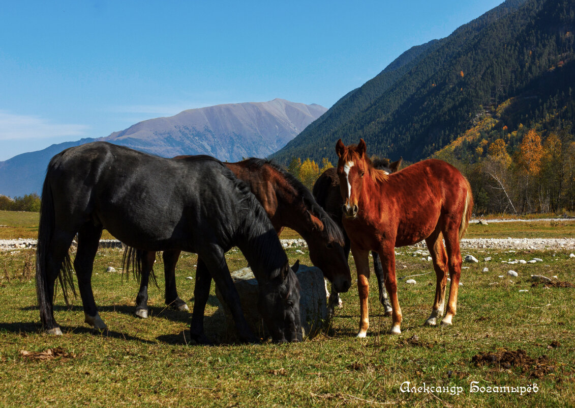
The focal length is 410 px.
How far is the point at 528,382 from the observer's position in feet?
13.1

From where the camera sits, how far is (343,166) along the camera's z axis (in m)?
5.86

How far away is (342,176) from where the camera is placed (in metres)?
5.84

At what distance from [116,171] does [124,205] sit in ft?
1.83

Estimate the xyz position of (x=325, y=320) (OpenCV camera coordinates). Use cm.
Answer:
(67, 207, 729)

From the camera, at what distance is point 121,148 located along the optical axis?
6.70 meters

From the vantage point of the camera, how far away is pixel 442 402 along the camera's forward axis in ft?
12.0

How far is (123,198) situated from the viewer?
6.23 metres

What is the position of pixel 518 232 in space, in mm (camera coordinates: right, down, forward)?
(15573, 1882, 27453)

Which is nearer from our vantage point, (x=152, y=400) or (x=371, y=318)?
(x=152, y=400)

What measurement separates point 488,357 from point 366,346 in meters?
1.57

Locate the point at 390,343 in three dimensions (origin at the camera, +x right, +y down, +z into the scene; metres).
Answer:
(1.43, 1.95, 5.70)

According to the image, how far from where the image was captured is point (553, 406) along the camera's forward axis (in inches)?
137

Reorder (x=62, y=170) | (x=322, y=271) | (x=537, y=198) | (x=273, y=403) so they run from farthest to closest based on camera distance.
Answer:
(x=537, y=198), (x=322, y=271), (x=62, y=170), (x=273, y=403)

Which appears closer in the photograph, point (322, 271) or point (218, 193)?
point (218, 193)

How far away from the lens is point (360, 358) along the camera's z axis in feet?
16.3

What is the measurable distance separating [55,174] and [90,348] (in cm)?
266

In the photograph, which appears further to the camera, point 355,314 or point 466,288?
point 466,288

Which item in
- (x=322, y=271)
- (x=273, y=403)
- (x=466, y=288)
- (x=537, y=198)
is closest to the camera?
(x=273, y=403)

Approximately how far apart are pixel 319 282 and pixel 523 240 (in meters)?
17.9

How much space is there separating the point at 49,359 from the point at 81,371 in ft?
2.35

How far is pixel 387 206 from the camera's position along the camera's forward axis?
21.4 ft

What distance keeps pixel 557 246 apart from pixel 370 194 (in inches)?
601
